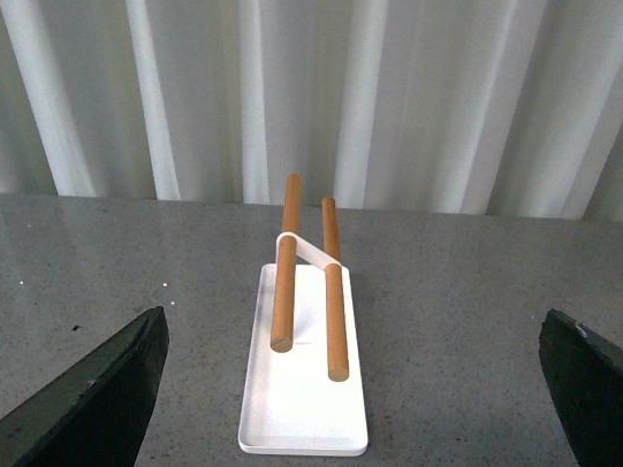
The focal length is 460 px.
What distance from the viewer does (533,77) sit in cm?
64.2

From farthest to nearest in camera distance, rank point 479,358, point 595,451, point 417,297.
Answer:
point 417,297, point 479,358, point 595,451

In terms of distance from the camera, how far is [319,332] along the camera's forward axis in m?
0.486

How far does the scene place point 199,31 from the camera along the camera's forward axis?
24.29 inches

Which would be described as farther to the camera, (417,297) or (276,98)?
(276,98)

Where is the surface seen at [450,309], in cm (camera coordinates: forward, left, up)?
(53.5, -16.2, -8.9)

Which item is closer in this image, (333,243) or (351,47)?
(333,243)

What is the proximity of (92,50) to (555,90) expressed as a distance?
655mm

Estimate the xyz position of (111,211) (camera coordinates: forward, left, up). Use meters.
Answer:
(0.698, 0.307, 0.034)

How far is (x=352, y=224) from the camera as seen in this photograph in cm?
69.6

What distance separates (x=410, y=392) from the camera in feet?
1.414

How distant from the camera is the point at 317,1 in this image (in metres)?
0.592

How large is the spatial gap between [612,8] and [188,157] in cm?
59.5

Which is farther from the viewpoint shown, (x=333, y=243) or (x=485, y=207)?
(x=485, y=207)

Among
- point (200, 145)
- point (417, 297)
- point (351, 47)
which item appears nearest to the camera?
point (417, 297)

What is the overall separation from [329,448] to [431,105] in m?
0.491

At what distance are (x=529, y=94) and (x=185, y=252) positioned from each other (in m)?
0.533

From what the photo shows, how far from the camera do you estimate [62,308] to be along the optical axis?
509 mm

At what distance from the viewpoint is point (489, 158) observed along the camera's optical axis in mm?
688

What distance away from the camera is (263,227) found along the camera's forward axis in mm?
676

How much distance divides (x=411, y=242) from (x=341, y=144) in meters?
0.179

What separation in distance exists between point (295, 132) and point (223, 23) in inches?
6.97

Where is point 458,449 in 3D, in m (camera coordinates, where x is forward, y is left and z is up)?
(0.382, -0.123, -0.180)
